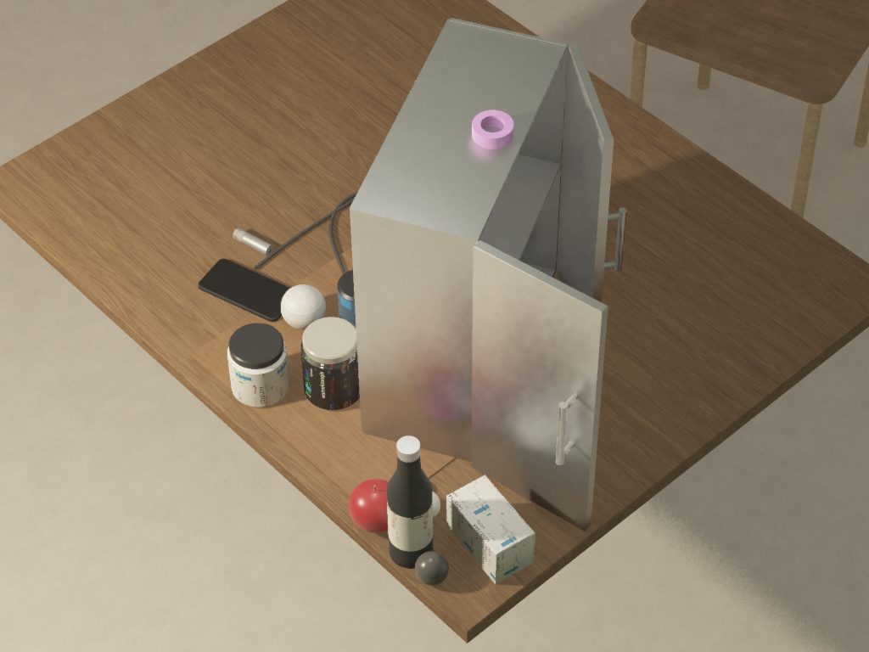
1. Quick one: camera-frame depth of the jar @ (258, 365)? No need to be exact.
~3.0 m
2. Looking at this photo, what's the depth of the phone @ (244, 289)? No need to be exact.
~3.2 m
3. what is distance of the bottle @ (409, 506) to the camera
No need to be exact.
~2.8 m
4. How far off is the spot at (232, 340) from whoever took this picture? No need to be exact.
~3.0 m
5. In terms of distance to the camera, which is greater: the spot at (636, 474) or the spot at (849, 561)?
the spot at (849, 561)
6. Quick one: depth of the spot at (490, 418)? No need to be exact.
~2.9 m
